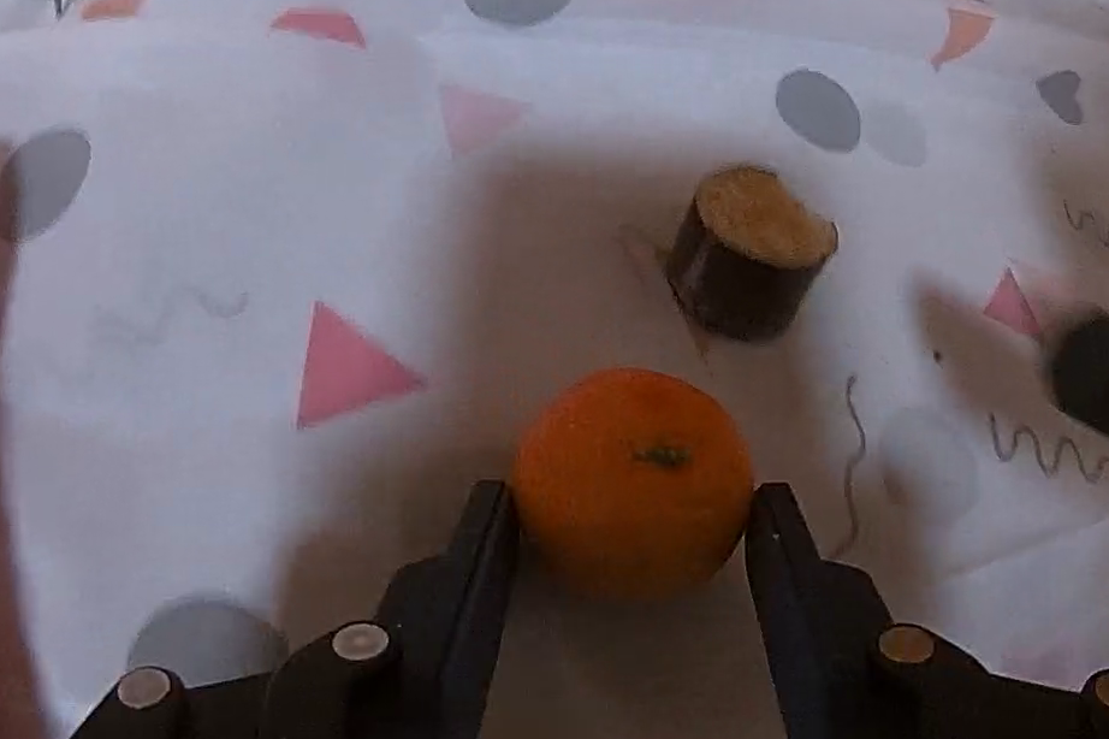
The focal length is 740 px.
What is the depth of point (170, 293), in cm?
12.9
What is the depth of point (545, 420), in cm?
11.5
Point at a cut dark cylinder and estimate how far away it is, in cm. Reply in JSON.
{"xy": [745, 256], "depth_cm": 15.1}
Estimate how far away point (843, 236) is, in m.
0.197
